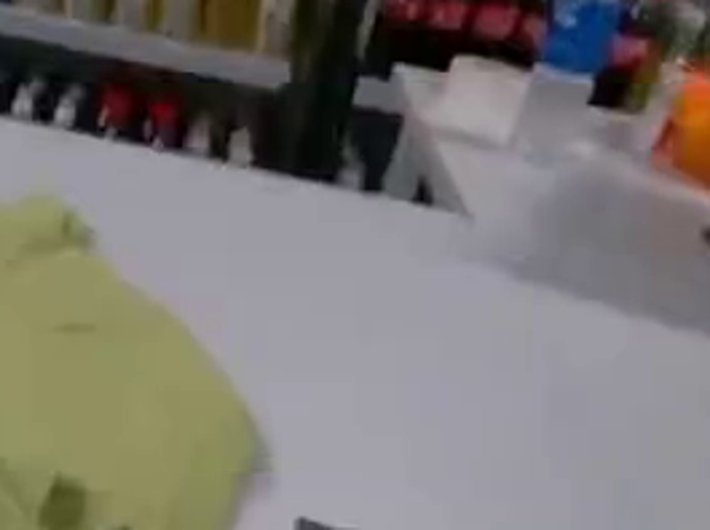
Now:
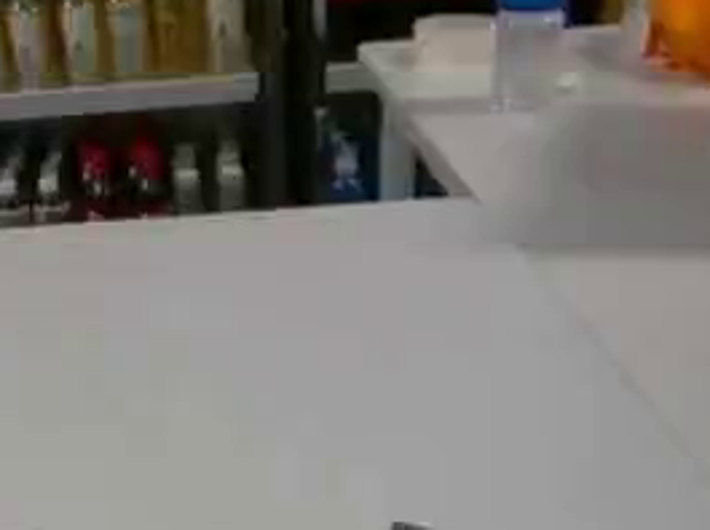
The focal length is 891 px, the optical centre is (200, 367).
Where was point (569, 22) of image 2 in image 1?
[592, 100]
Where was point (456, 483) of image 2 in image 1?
[417, 446]
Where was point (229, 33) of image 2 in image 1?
[276, 20]
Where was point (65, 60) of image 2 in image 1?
[113, 0]
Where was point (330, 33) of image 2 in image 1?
[370, 48]
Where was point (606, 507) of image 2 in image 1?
[545, 499]
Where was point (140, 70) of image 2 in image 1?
[183, 31]
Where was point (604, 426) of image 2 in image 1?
[556, 436]
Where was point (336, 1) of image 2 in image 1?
[384, 19]
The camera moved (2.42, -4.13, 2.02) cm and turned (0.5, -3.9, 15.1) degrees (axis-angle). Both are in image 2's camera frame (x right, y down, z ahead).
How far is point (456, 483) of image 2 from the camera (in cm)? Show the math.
In image 1: (417, 446)
Lens distortion: small
Corrected for the turn = (417, 446) rotated by (-0.5, 3.9, -15.1) degrees = (496, 387)
Shift in y = 387 − 483 = -96 px
Pixels from centre = 387 − 367 = 20 px
Depth = (focal length × move down − pixels from centre × move ahead) / shift = (891 × (-4.13) − 20 × 2.02) / (-96) = (-3679.83 − 40.4) / (-96) = -3720.23 / (-96) = 38.8 cm
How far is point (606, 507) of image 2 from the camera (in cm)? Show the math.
In image 1: (545, 499)
Lens distortion: small
Corrected for the turn = (545, 499) rotated by (-0.5, 3.9, -15.1) degrees = (641, 405)
Shift in y = 405 − 507 = -102 px
Pixels from centre = 405 − 367 = 38 px
Depth = (focal length × move down − pixels from centre × move ahead) / shift = (891 × (-4.13) − 38 × 2.02) / (-102) = (-3679.83 − 76.76) / (-102) = -3756.59 / (-102) = 36.8 cm
